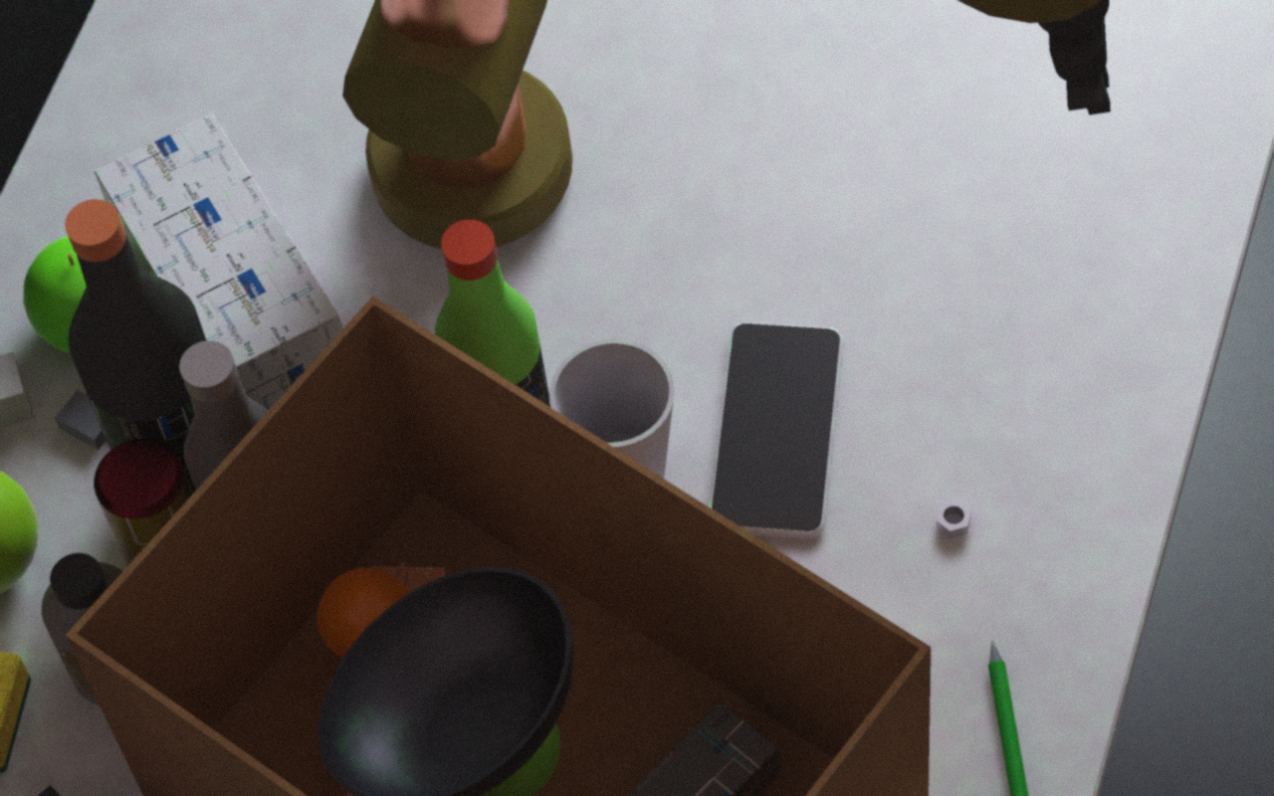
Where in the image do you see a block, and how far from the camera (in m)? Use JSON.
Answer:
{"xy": [81, 421], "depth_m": 2.104}

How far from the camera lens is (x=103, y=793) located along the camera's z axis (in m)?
1.989

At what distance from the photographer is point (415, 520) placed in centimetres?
206.4

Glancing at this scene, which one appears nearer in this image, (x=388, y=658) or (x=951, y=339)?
(x=388, y=658)

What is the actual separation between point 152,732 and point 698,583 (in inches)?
12.36

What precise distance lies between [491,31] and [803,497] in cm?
34.0

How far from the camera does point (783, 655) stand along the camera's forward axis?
1.890 m

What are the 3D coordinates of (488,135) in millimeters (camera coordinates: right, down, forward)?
(-91, -160, 2052)

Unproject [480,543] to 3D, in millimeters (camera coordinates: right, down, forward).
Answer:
(-96, 89, 2053)

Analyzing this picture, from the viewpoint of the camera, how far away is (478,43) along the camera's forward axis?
2.022 metres

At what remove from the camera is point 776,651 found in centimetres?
189.2

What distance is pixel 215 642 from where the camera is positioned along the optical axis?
194.3 centimetres

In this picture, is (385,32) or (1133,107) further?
(1133,107)

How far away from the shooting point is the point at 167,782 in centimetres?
190.8

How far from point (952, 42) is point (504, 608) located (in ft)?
1.925

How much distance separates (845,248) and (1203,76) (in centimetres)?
26.7

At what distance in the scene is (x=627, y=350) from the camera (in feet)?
6.612

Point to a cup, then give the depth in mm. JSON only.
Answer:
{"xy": [618, 398], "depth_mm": 2055}
